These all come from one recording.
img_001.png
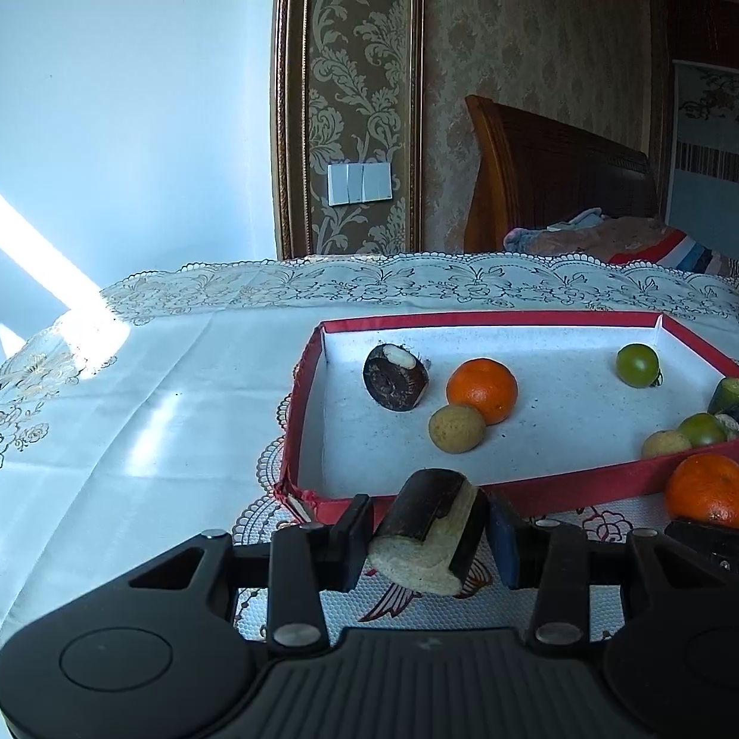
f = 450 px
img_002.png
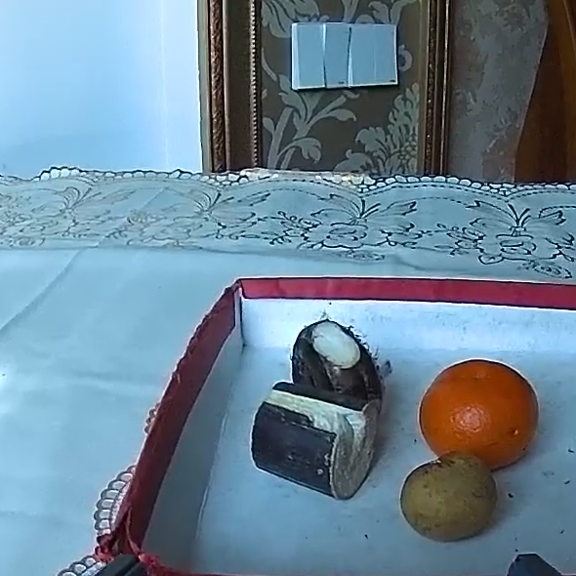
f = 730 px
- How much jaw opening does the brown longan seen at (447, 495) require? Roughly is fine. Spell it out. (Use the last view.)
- Thirty-two millimetres
